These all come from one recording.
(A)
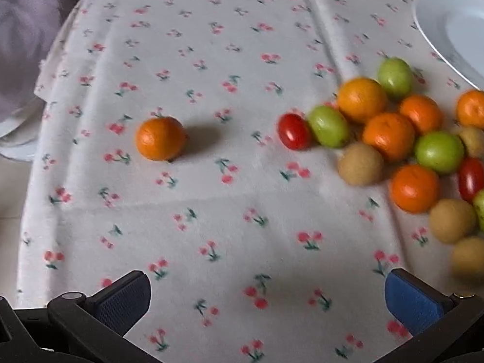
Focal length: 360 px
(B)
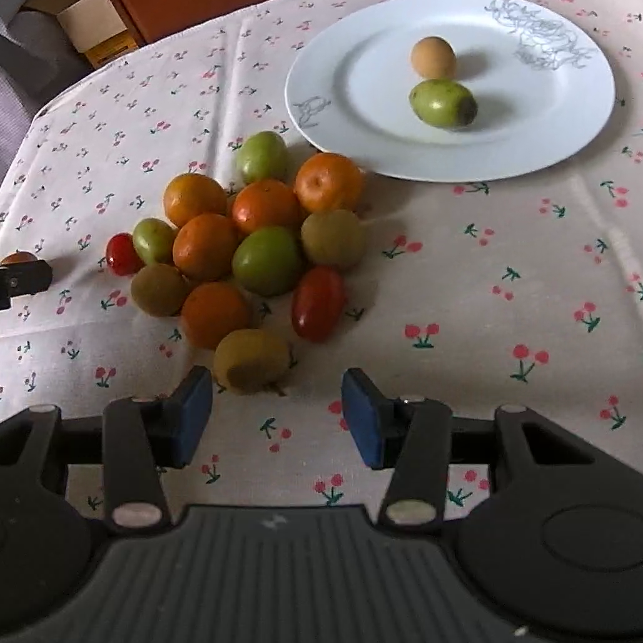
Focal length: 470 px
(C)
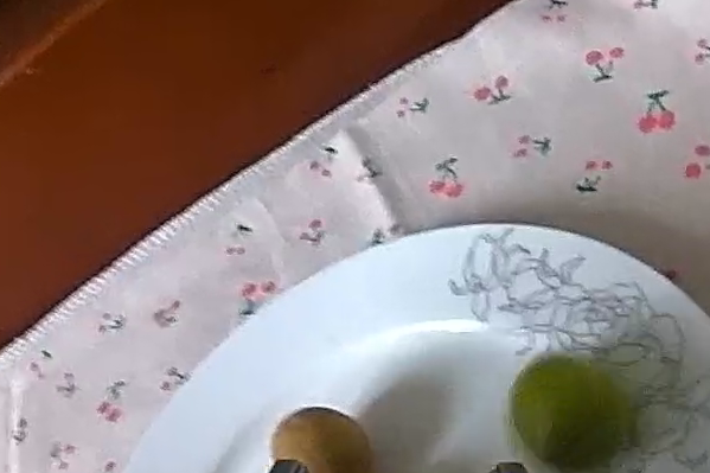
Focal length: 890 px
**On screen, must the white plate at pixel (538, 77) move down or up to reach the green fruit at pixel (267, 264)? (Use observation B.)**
Down.

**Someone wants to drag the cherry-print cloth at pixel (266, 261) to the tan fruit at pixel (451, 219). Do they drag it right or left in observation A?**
Right.

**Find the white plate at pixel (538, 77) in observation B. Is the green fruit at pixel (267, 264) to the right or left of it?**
Left.

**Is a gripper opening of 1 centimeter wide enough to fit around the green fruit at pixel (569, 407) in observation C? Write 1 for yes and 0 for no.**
0

